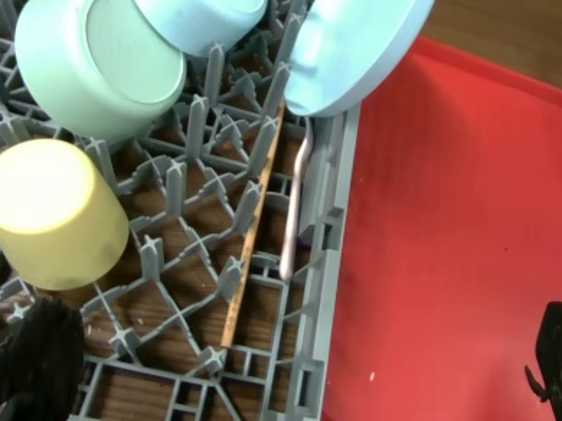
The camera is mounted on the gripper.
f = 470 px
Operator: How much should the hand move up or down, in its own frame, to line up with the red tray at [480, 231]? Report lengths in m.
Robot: 0.183 metres down
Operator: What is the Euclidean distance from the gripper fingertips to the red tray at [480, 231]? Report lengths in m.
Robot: 0.387 metres
